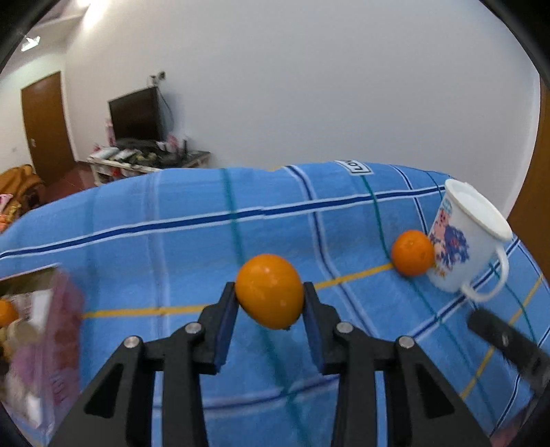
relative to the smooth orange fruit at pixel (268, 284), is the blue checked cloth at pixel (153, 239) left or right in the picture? left
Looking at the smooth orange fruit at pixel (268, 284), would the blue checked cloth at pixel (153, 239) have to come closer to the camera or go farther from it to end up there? closer
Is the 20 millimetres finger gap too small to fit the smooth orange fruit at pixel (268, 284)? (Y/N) Y
